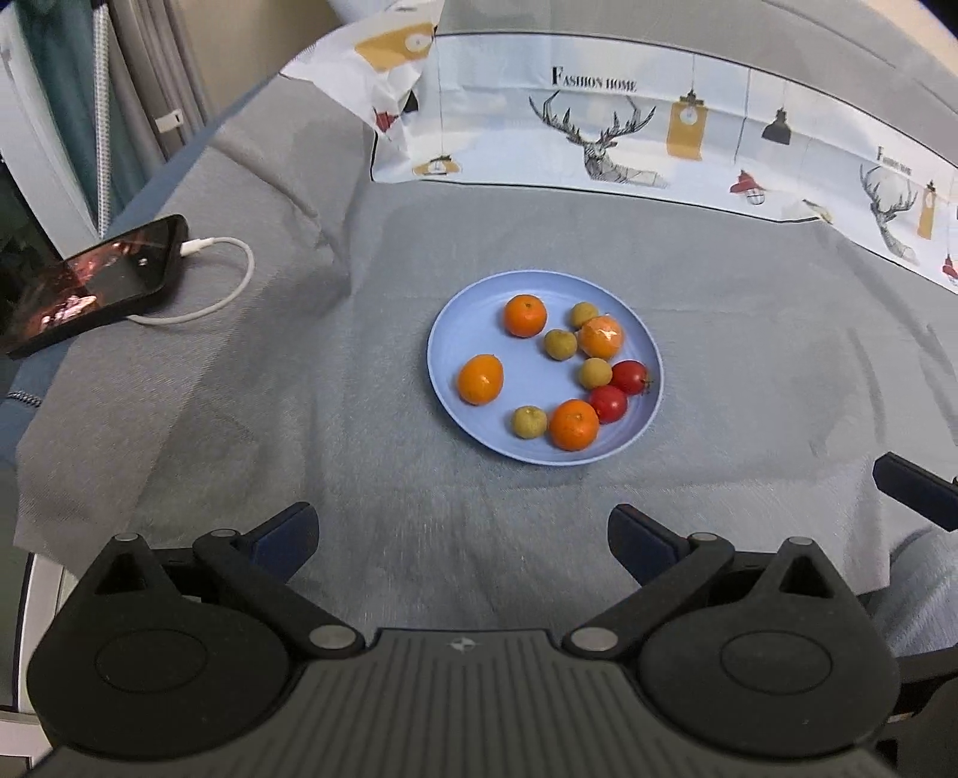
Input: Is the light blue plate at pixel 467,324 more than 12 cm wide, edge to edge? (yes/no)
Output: Yes
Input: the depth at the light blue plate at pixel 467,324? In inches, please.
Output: 14.7 in or so.
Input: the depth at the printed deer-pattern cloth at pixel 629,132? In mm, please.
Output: Roughly 538 mm from the viewpoint.
